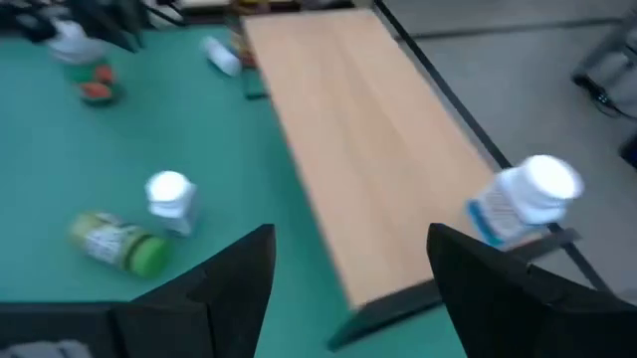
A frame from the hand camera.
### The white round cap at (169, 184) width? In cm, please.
roughly 4.4 cm

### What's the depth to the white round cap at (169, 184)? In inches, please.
I'd say 13.7 in.

